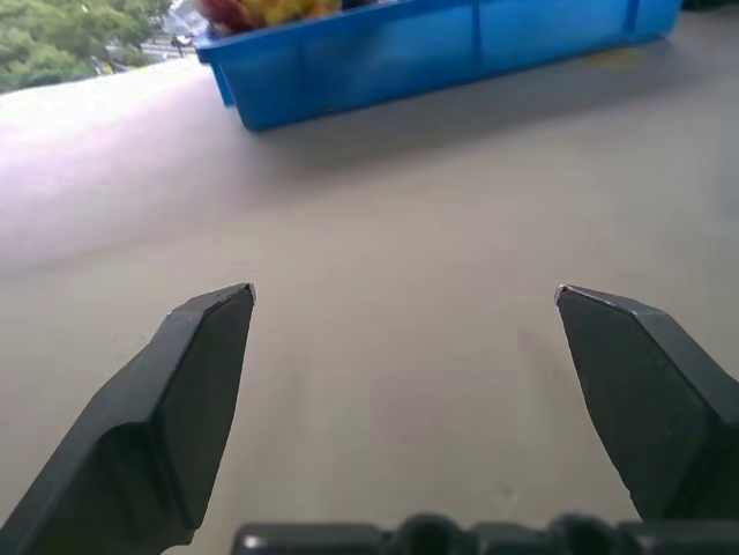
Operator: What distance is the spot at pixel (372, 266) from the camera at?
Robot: 181 millimeters
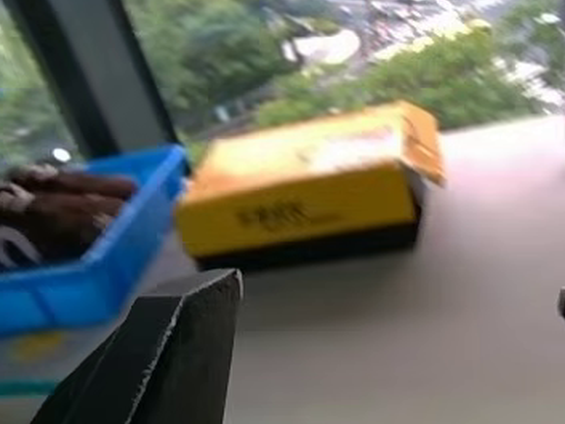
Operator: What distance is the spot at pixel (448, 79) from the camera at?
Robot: 889 millimeters
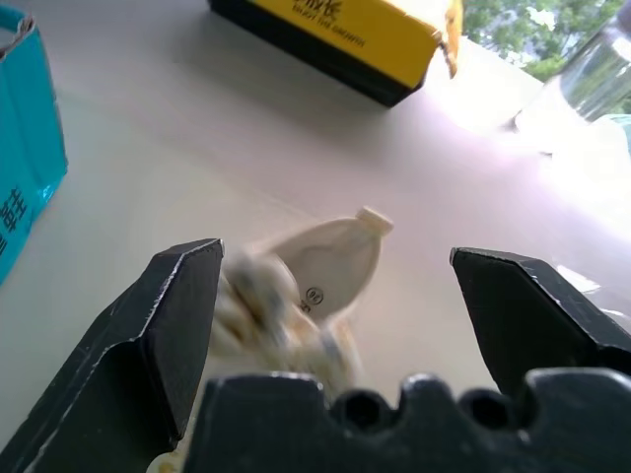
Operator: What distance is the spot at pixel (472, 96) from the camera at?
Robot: 438 millimeters
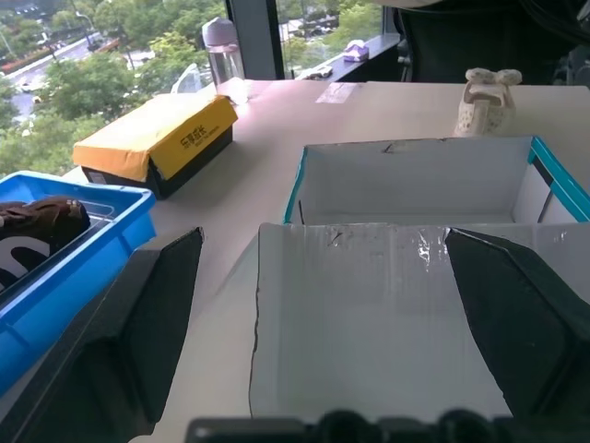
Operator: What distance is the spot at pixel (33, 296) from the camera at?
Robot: 287 millimeters
